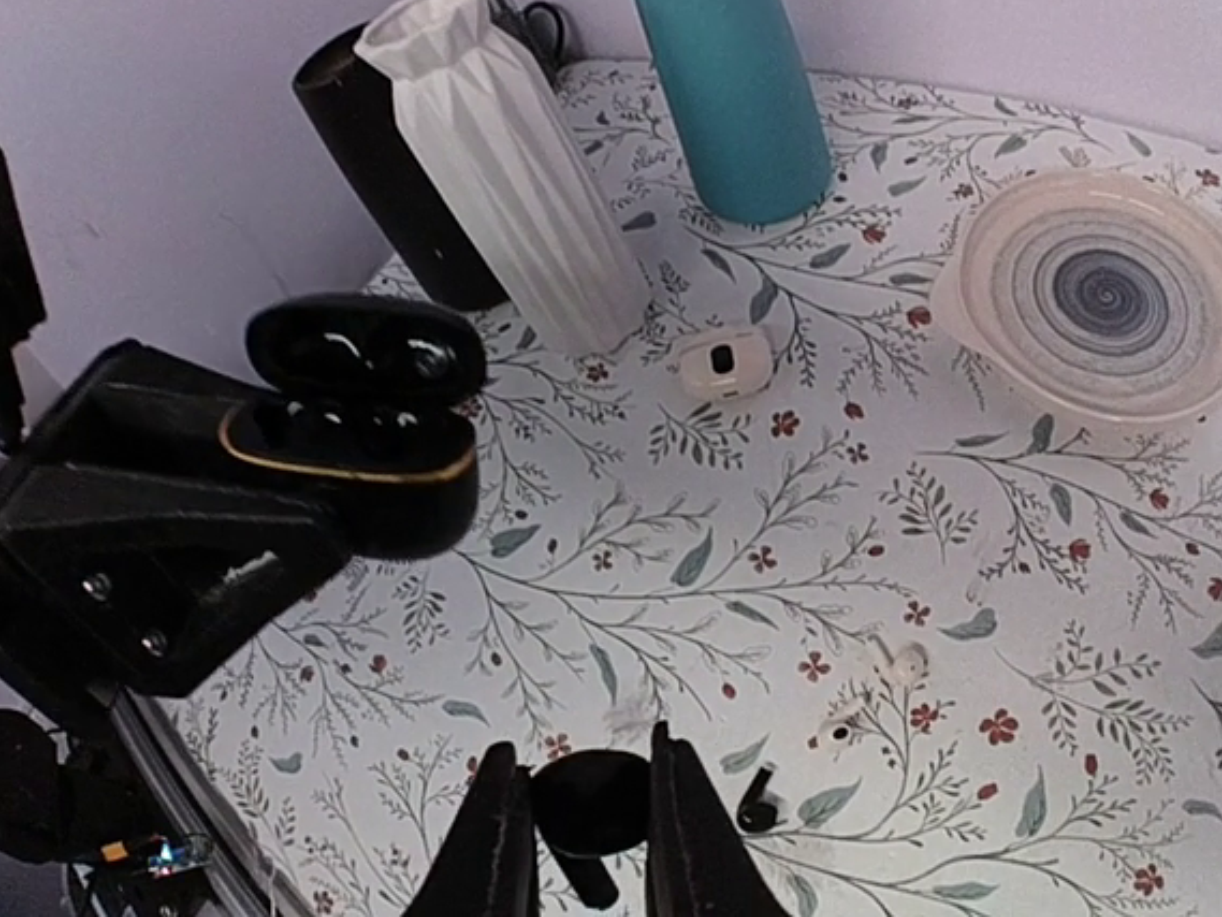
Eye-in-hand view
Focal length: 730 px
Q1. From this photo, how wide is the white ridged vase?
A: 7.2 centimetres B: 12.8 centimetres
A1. A

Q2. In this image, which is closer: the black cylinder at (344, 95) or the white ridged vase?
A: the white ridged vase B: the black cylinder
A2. A

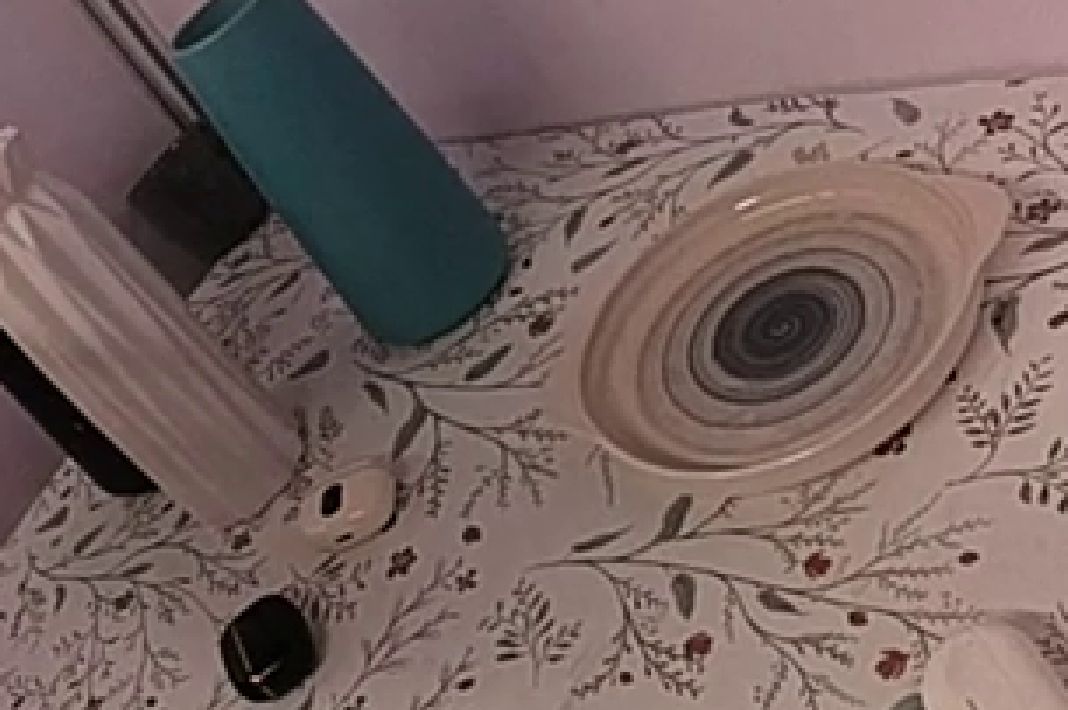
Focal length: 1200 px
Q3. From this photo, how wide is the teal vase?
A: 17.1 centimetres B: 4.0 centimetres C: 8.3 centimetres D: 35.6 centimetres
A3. C

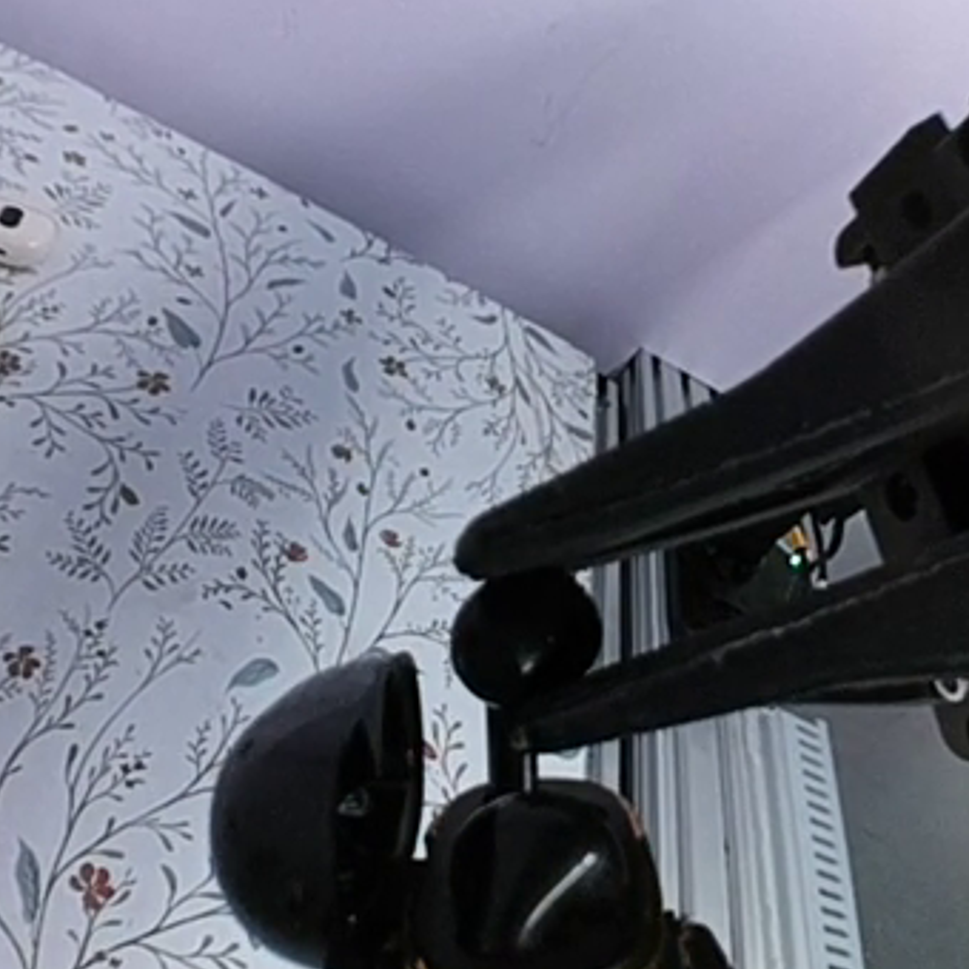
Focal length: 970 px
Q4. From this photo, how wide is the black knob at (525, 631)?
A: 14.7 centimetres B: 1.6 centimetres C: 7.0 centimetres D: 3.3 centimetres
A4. B

